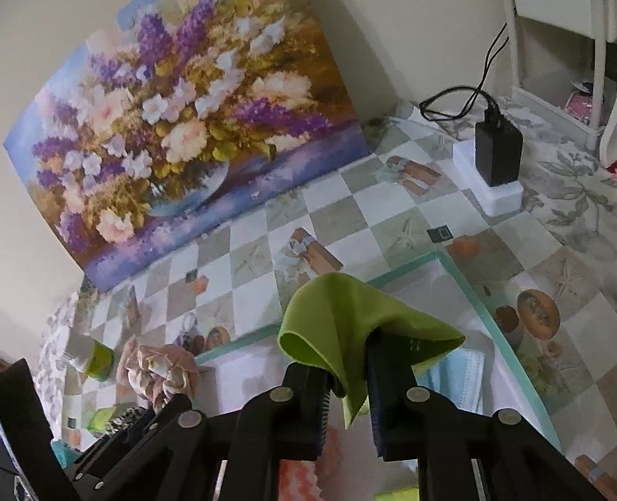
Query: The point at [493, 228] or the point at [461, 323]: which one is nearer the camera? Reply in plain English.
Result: The point at [461, 323] is nearer the lens.
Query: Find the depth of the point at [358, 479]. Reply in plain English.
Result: Roughly 186 mm.
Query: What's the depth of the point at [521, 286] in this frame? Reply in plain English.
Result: Depth: 229 mm.
